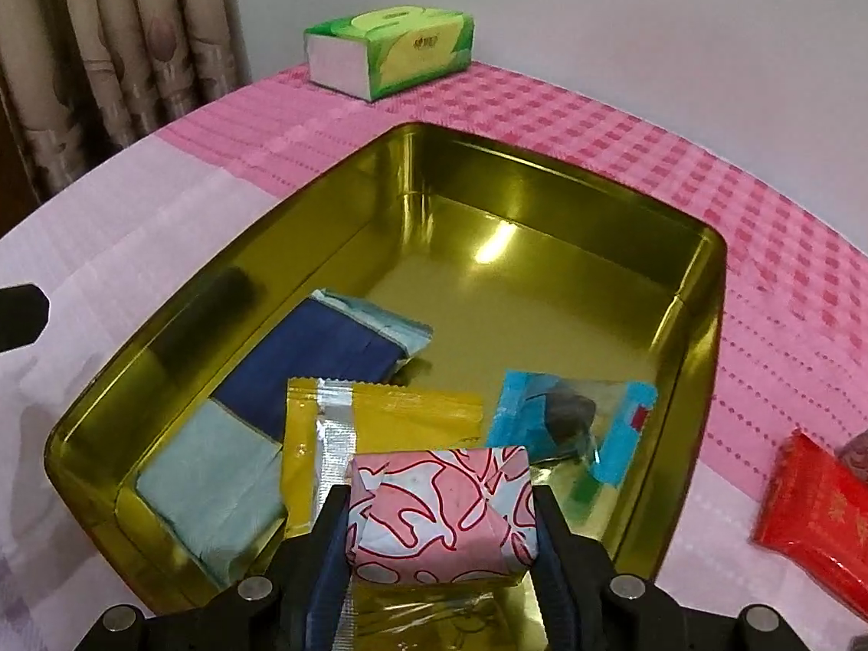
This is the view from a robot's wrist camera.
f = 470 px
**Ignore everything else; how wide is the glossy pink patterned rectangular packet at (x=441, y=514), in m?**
I'd say 0.042 m.

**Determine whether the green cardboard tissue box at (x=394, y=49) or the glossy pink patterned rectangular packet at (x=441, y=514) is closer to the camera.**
The glossy pink patterned rectangular packet is nearer the lens.

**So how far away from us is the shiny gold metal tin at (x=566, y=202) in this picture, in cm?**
Roughly 21.5 cm.

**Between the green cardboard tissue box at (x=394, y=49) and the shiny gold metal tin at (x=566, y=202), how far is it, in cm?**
They're about 23.0 cm apart.

